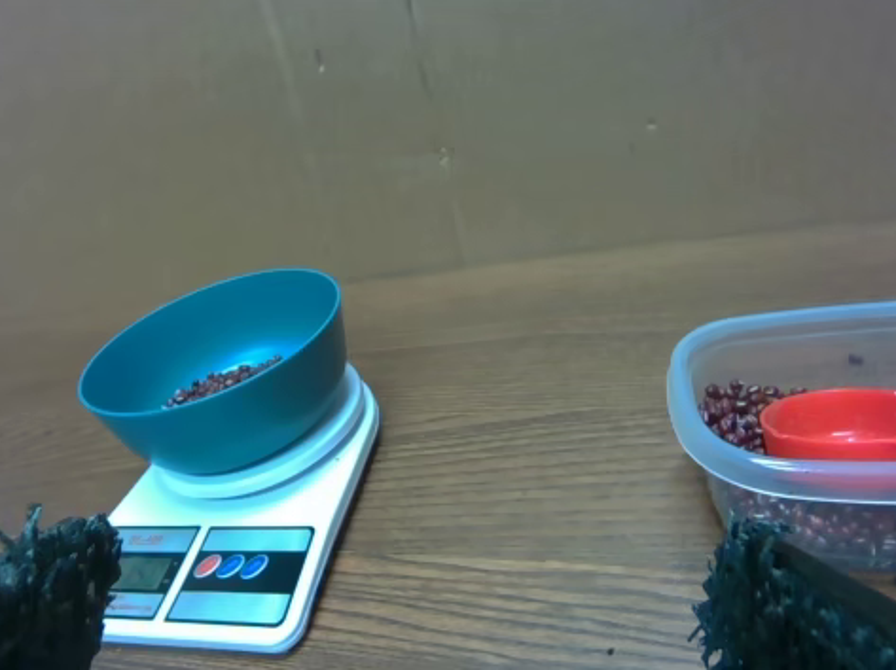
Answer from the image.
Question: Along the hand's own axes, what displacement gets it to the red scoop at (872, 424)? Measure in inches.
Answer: right 8 inches, down 3 inches, forward 6 inches

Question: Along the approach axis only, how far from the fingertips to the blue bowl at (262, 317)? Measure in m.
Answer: 0.35 metres

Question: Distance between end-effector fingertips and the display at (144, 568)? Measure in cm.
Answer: 30 centimetres

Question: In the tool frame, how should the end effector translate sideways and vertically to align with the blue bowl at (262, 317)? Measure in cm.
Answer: left 12 centimetres, down 11 centimetres

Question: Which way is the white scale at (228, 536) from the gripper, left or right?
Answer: left

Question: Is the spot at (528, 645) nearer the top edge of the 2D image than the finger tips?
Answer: no

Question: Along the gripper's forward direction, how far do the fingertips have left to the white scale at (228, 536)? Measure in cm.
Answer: 19 centimetres

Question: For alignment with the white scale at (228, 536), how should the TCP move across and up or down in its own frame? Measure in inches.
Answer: left 4 inches, down 7 inches

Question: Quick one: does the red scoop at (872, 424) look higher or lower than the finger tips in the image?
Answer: higher

